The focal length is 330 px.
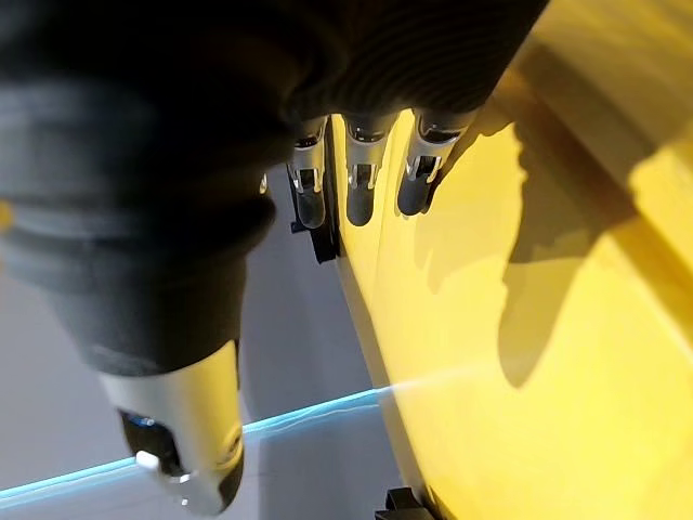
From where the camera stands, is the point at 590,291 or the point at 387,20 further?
the point at 590,291

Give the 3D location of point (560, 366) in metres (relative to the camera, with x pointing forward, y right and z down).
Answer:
(0.132, 0.091, 0.039)

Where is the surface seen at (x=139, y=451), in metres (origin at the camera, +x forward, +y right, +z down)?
(0.078, -0.047, 0.043)

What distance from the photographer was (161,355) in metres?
0.064

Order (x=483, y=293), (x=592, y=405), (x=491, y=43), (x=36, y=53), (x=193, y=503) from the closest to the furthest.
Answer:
1. (x=36, y=53)
2. (x=491, y=43)
3. (x=193, y=503)
4. (x=592, y=405)
5. (x=483, y=293)

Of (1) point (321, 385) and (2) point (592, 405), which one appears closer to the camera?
(2) point (592, 405)

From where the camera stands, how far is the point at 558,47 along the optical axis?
0.099 metres

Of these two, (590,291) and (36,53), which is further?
(590,291)

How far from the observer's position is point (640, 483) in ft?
0.349

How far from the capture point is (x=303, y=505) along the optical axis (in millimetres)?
647

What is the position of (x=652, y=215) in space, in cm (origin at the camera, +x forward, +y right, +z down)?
(9.2, 9.0, -1.6)

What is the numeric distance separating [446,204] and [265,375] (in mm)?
690

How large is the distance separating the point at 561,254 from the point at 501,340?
0.060 m

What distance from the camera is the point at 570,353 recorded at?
12.6cm

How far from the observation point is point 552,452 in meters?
0.146

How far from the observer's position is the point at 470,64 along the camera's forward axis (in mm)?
73

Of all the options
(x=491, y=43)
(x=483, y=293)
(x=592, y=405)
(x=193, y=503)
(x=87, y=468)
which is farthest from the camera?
(x=87, y=468)

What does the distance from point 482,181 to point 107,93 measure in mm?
146

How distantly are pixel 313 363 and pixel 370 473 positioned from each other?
0.255 metres

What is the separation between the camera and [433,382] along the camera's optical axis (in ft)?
0.855

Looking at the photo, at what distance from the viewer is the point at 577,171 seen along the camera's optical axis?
0.355 feet

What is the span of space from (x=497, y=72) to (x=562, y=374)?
4.61 inches

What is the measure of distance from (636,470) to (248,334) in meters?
0.787
